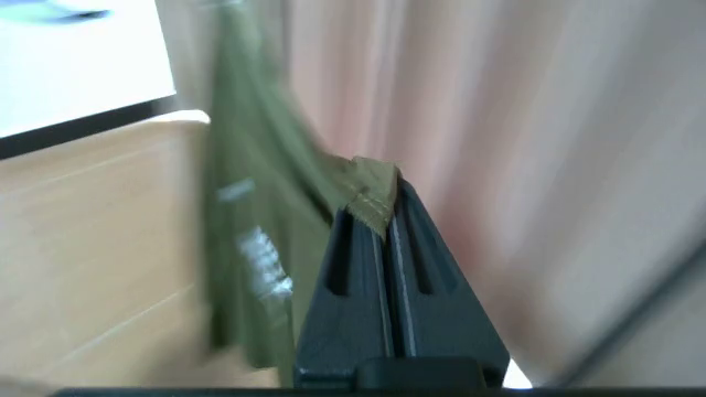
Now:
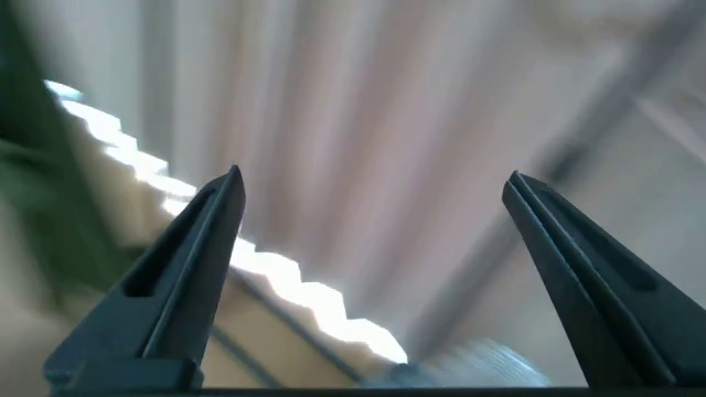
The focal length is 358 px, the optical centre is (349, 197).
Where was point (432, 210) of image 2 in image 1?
[561, 224]
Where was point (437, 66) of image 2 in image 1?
[560, 61]
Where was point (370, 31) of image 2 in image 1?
[477, 34]
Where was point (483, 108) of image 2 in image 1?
[625, 102]
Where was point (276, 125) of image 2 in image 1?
[381, 142]
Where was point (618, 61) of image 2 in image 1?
out of view
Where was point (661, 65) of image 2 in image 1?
out of view
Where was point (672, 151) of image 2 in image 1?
out of view
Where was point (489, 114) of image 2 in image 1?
[633, 108]
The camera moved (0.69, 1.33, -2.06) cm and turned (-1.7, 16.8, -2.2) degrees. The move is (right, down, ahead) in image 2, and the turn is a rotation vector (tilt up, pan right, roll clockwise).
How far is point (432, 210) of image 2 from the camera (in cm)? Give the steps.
Match in image 1: (561, 224)
Lens distortion: small
Without the rotation = (561, 224) rotated by (1.7, -16.8, 2.2) degrees = (436, 216)
Parallax in y = 216 - 210 = 6 px, too small to triangulate
Depth by eye ≈ 77.5 cm
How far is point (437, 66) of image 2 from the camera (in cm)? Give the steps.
Match in image 1: (560, 61)
Lens distortion: small
Without the rotation = (560, 61) rotated by (1.7, -16.8, 2.2) degrees = (442, 71)
Parallax in x = 442 - 437 = 5 px, too small to triangulate
Depth by eye ≈ 61.7 cm
